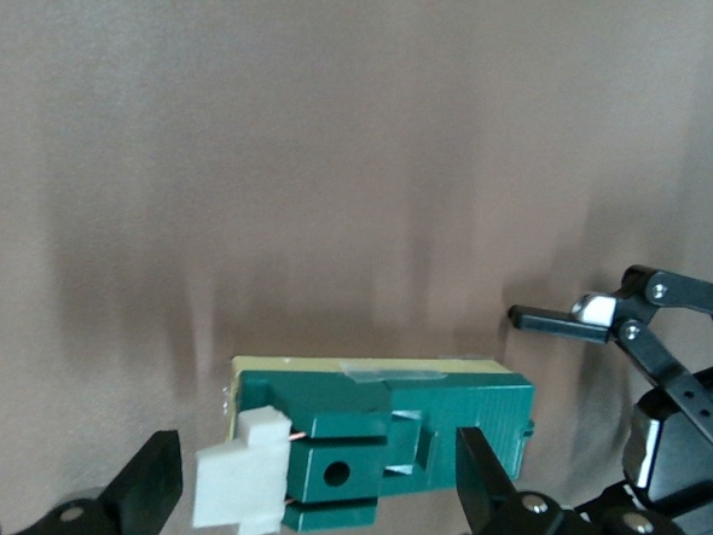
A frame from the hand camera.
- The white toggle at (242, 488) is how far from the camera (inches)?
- 5.3 in
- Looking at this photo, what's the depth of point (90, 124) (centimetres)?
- 15.0 cm
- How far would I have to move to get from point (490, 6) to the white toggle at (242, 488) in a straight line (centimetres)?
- 20.1 cm
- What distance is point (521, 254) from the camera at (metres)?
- 0.217 m
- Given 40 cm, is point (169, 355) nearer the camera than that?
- yes
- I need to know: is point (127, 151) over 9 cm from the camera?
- yes
